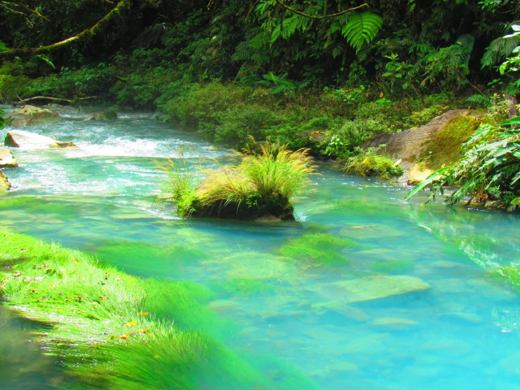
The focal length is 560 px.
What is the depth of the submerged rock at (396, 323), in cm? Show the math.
Edges: (372, 323), (419, 323)
Physical size ≈ 30.6 cm
Size in pixels = 419 - 372 = 47 px
Depth = focal length * physical size / size in pixels = 560 * 30.6 / 47 = 364.6 cm
